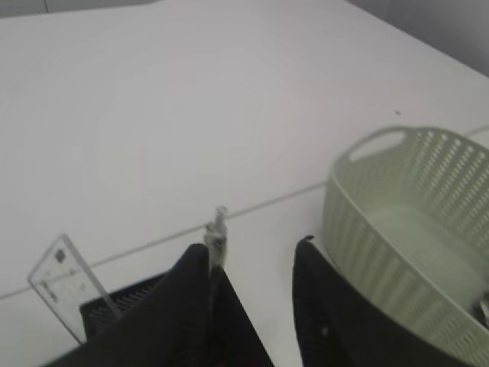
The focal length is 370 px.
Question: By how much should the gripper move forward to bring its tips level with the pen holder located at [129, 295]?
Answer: Roughly 2.0 inches.

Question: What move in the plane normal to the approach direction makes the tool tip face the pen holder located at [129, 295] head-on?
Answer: 2.3 inches to the left and 2.0 inches down, roughly.

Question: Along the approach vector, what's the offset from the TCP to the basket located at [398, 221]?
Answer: About 9.2 inches along the axis.

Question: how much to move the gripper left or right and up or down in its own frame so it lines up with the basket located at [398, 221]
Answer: Aligning the claw with the basket located at [398, 221] in the gripper's own frame takes 5.9 inches to the right and 4.3 inches down.

